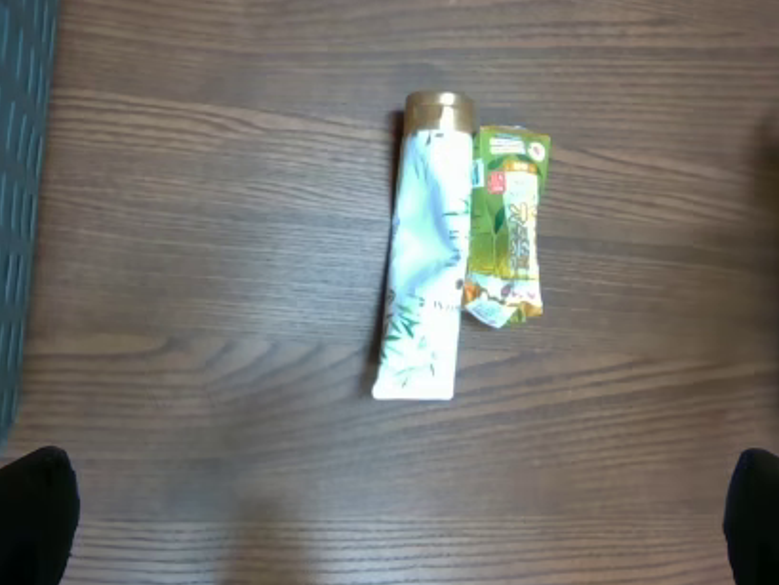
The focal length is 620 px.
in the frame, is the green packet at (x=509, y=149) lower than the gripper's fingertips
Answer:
no
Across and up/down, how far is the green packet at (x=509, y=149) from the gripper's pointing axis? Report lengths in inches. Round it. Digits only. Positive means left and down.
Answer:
[-3, 2]
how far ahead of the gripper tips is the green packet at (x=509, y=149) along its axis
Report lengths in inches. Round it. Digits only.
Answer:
14
